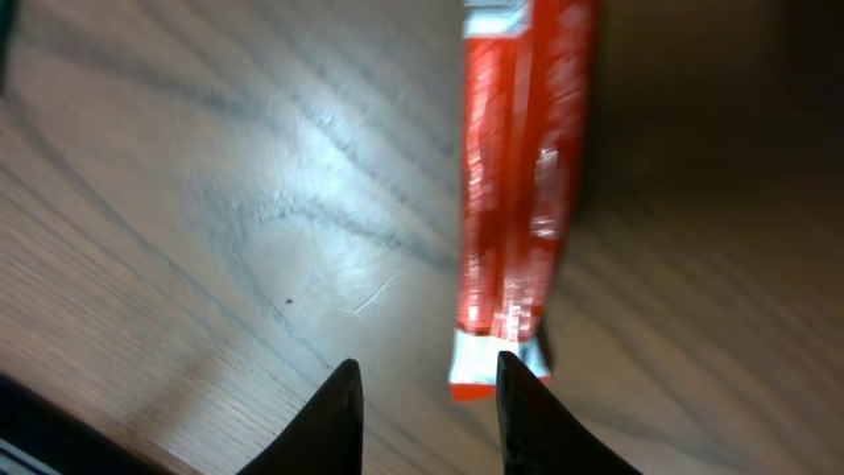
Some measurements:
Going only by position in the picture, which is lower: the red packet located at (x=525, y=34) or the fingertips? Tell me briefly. The fingertips are lower in the picture.
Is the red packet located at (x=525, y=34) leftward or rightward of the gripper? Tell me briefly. Easy: right.
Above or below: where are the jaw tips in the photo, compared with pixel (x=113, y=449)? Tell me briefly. The jaw tips appear above pixel (x=113, y=449) in the photo.
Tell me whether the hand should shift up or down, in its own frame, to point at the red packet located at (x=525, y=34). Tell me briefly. Go up.
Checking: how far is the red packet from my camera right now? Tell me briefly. The depth is 0.101 m.
